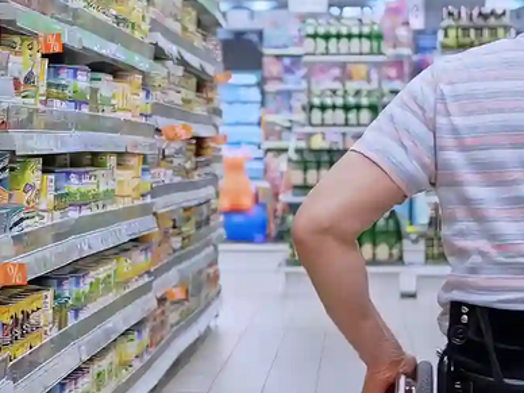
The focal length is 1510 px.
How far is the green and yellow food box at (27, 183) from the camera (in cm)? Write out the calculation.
Edge pixels: (26, 158), (26, 209)
Actual size ≈ 15.6 cm
Size in the image = 209 - 158 = 51 px
Distance from the camera = focal length × actual size / size in the image = 1510 × 15.6 / 51 = 461.9 cm
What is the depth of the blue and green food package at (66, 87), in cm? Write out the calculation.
Edge pixels: (69, 65), (69, 109)
Actual size ≈ 15.4 cm
Size in the image = 109 - 65 = 44 px
Distance from the camera = focal length × actual size / size in the image = 1510 × 15.4 / 44 = 528.5 cm
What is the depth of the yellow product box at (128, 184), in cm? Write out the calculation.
Edge pixels: (128, 170), (128, 201)
Actual size ≈ 13.4 cm
Size in the image = 201 - 170 = 31 px
Distance from the camera = focal length × actual size / size in the image = 1510 × 13.4 / 31 = 652.7 cm
